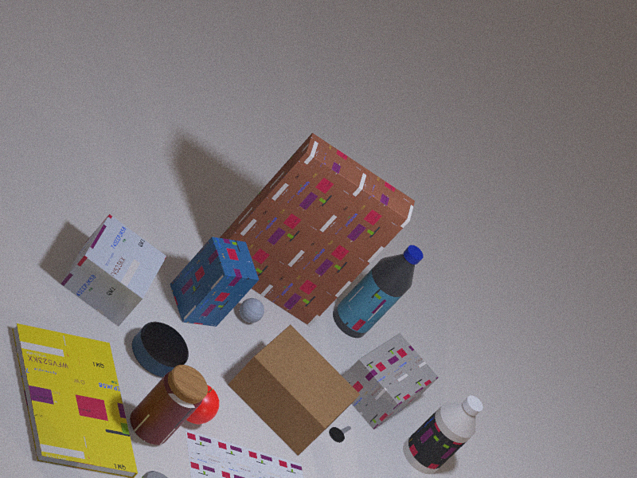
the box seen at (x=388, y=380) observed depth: 4.48 m
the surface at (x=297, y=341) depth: 4.40 m
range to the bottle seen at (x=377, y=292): 4.55 m
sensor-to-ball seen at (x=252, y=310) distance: 4.46 m
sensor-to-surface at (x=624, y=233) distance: 5.28 m
